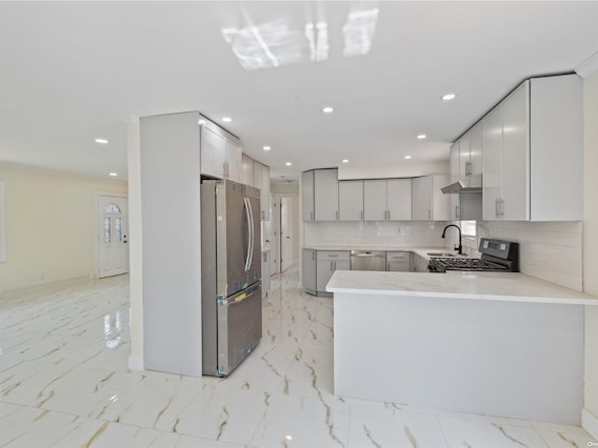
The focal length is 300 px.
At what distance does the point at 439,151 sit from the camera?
4.27 meters

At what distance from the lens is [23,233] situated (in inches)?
211

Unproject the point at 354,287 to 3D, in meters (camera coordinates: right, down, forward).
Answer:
(0.41, 0.47, 2.22)

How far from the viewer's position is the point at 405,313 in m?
2.27

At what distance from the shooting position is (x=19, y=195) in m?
5.27

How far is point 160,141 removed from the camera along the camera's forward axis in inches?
104

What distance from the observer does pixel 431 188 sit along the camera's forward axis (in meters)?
4.85

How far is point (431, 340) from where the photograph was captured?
88.0 inches

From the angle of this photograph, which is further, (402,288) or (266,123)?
(266,123)

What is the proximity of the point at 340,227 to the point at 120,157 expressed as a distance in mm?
3984

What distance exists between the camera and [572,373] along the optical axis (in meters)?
2.03

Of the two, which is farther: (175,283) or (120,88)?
(175,283)

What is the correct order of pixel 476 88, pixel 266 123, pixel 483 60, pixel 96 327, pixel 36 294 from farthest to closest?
pixel 36 294, pixel 96 327, pixel 266 123, pixel 476 88, pixel 483 60

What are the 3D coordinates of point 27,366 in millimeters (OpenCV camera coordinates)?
(-2623, 1380, 2777)

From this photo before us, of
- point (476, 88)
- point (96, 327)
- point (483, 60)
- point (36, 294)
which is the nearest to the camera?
point (483, 60)

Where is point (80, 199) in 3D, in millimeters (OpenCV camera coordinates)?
(-4864, -549, 6432)

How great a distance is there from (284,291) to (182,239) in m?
3.48

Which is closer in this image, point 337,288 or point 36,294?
point 337,288

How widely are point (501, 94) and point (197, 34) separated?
226 centimetres

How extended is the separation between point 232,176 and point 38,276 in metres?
5.20

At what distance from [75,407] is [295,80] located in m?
2.89

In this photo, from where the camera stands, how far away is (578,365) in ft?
6.64

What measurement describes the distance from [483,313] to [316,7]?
2192 millimetres
